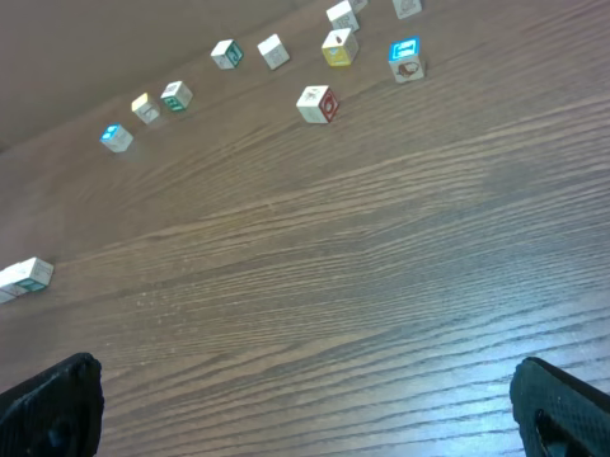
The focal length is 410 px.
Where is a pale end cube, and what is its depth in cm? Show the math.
Position in the image: (318, 103)
Edges: (296, 104), (338, 104)
Size in pixels = 338 - 296 = 42 px
Actual size ≈ 4.6 cm
Depth = focal length × actual size / size in pixels = 410 × 4.6 / 42 = 44.9 cm
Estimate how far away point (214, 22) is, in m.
0.67
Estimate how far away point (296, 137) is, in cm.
47.1
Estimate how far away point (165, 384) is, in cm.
37.0
